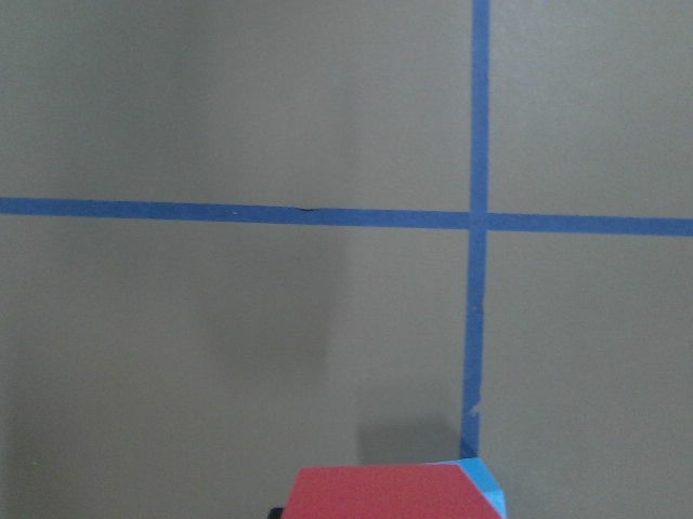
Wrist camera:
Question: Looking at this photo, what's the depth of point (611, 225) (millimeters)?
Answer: I'd say 284 millimeters.

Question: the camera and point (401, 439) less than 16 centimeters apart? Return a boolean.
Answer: false

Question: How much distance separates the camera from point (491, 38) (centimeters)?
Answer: Approximately 29.2 centimeters.

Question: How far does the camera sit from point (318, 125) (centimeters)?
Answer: 29.2 centimeters or so.

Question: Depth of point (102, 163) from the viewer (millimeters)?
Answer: Around 294 millimeters.

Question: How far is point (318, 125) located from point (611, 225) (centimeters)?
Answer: Somewhere around 17.6 centimeters.

